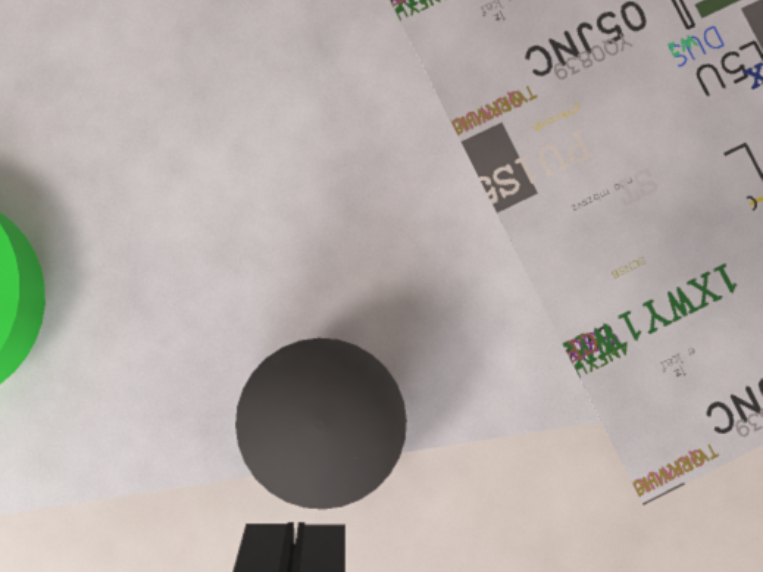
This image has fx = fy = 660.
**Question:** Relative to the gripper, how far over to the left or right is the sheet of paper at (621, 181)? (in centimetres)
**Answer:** 13.6 cm to the right

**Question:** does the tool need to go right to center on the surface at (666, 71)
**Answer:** yep

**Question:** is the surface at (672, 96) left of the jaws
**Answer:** nope

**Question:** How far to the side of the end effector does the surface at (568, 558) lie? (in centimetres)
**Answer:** 10.9 cm to the right

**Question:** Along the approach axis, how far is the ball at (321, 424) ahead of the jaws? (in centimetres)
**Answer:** approximately 8.5 cm

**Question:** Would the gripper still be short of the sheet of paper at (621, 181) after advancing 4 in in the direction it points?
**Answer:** yep

